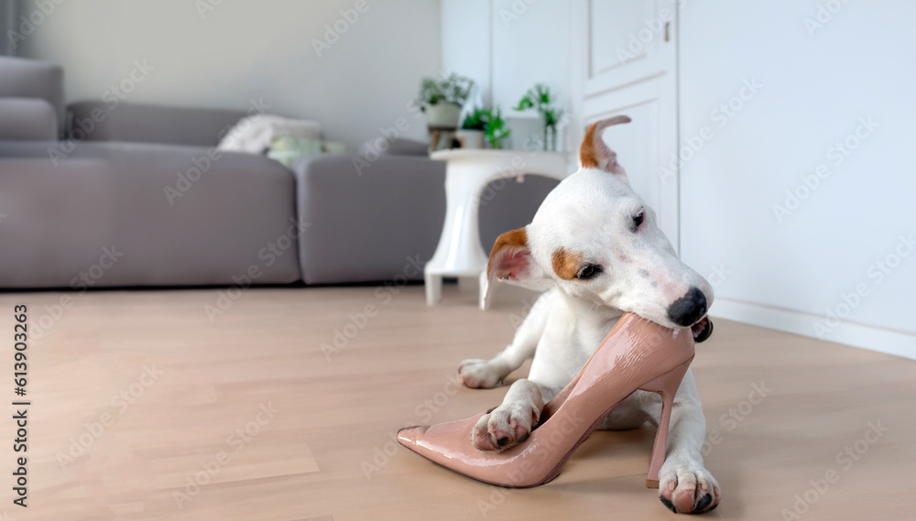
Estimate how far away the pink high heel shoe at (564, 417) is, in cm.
73.3
